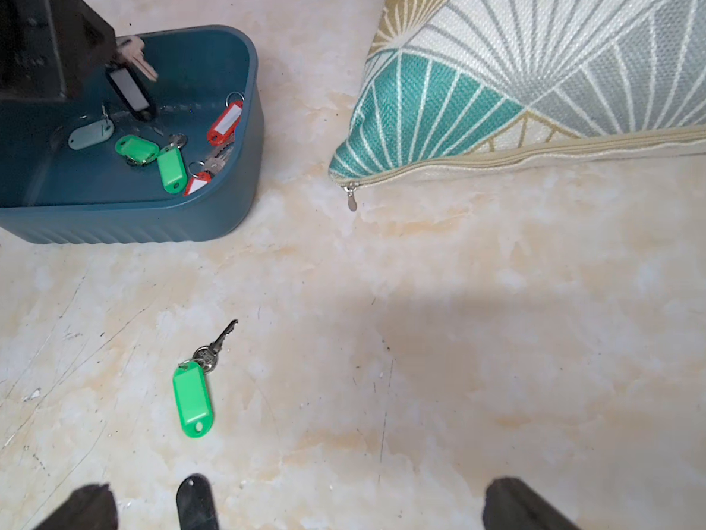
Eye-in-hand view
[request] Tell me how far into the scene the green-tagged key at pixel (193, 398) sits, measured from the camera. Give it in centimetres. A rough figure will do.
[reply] Roughly 25 cm from the viewpoint.
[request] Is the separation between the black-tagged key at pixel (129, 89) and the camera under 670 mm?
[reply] yes
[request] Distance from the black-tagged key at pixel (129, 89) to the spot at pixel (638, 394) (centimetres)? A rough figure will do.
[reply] Estimated: 40 cm.
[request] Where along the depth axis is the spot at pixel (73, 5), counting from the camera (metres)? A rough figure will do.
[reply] 0.19 m from the camera.
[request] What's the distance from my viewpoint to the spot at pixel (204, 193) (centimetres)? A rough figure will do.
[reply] Approximately 26 cm.
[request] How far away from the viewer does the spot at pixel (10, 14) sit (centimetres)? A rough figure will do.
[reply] Depth: 18 cm.
